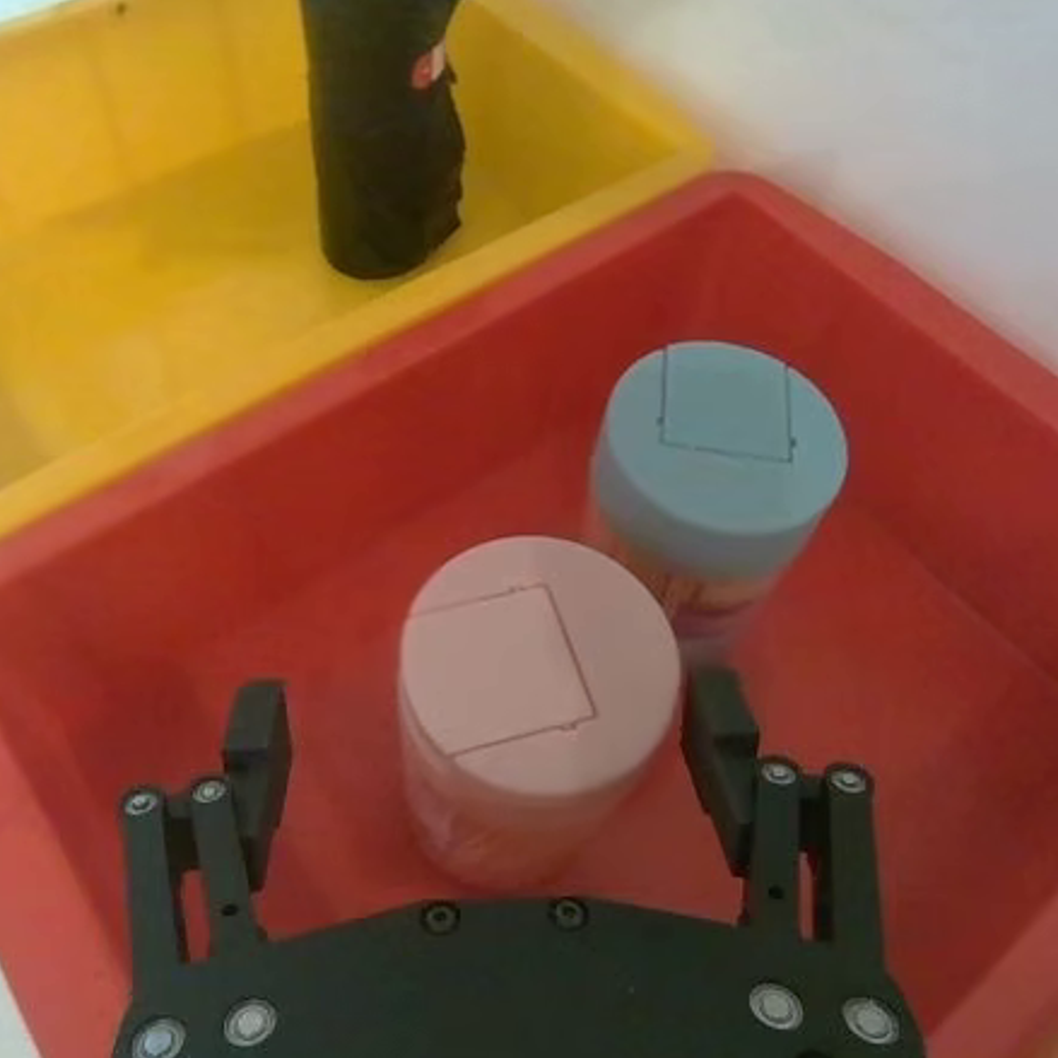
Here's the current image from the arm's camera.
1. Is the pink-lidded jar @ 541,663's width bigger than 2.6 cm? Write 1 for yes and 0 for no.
1
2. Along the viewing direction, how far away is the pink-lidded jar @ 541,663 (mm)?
Approximately 164 mm.
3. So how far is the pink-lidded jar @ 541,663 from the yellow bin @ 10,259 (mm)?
About 263 mm.
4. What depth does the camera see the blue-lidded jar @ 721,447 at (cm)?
Approximately 19.2 cm.
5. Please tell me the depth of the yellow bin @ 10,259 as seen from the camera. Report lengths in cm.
33.3 cm, roughly.
